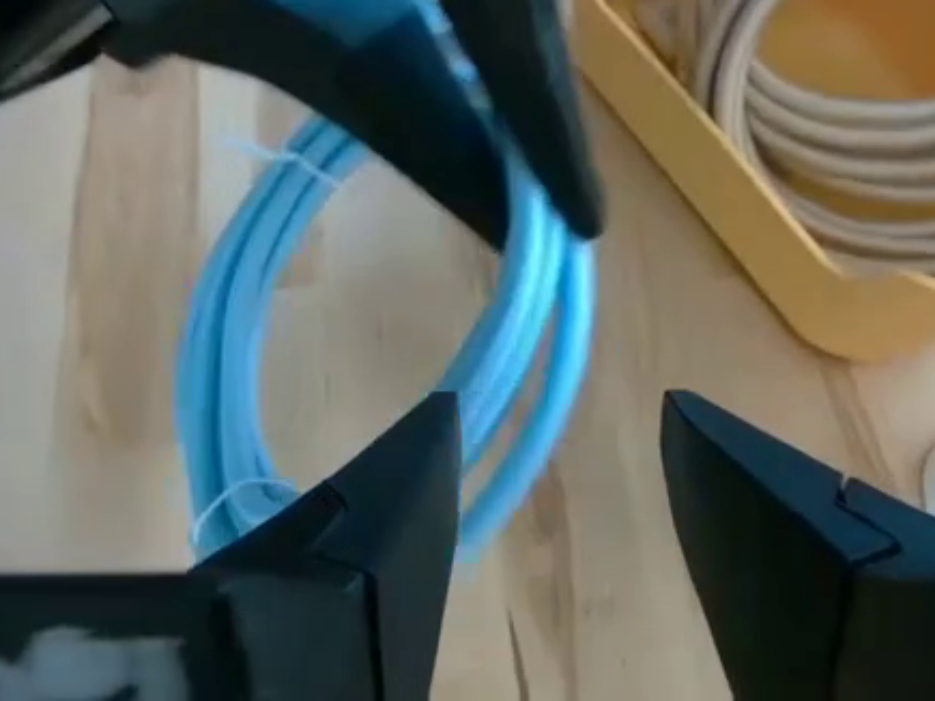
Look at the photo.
Which way should the end effector shift to line up with the yellow bin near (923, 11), left or right? right
Is the yellow bin higher or lower than the gripper's aim point in the wrist camera, and by what distance? 6.9cm up
find the forward offset of the yellow bin from the fingertips along the approach axis roughly 18.6cm
